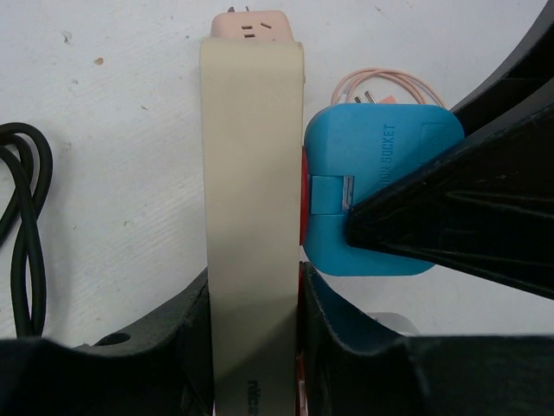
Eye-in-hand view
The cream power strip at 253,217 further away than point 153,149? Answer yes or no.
no
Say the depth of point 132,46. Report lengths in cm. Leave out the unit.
26.2
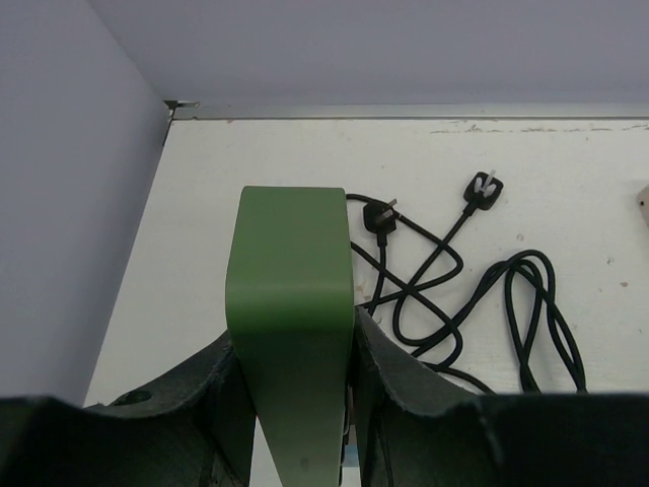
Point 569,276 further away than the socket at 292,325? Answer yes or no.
yes
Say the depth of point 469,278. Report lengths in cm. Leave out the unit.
42.5
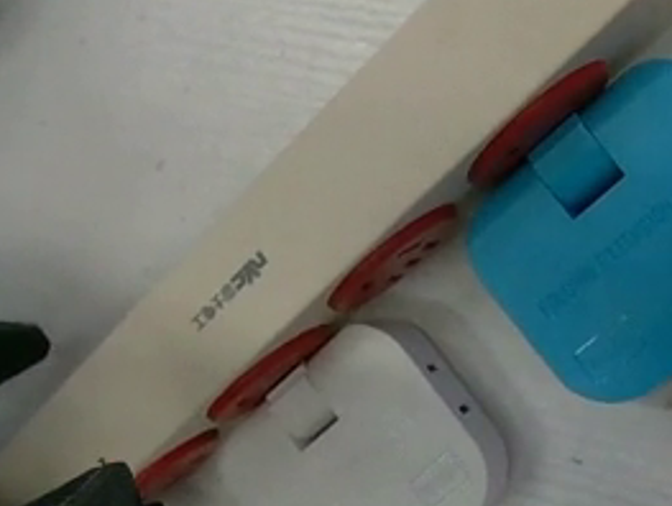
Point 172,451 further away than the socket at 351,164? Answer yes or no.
yes
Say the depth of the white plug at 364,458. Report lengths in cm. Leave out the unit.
24.7
